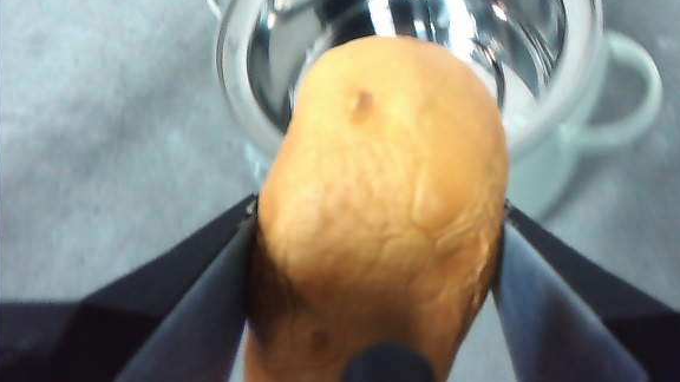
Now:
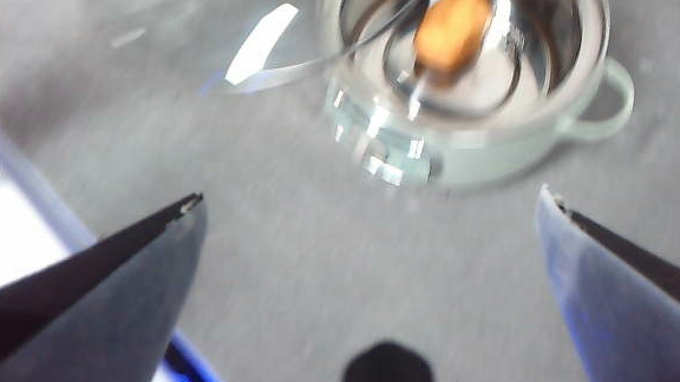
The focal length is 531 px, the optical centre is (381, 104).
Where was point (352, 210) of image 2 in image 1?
hidden
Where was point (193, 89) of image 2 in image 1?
[109, 200]
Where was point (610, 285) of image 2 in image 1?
on the gripper
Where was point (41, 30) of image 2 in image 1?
out of view
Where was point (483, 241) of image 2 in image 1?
hidden
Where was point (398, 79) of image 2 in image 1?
hidden
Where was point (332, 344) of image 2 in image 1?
out of view
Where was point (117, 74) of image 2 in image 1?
[22, 202]
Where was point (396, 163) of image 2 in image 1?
hidden
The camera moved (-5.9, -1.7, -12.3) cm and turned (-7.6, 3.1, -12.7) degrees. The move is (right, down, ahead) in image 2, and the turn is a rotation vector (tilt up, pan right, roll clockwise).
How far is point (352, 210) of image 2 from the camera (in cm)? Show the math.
Same point in image 1: hidden, so can't triangulate
Depth ≈ 50.4 cm
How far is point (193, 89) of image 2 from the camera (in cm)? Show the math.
Same point in image 1: (109, 200)
Lens distortion: small
With the camera's turn undone = (109, 200) rotated by (7.6, -3.1, 12.7) degrees = (67, 65)
Disparity in x = 67 - 193 = -126 px
Pixels from centre = 67 - 381 = -314 px
Depth = (focal length × move right - pixels from centre × move ahead) / disparity = (531 × (-5.9) - (-314) × (-12.3)) / (-126) = (-3132.9 - 3862.2) / (-126) = -6995.1 / (-126) = 55.5 cm
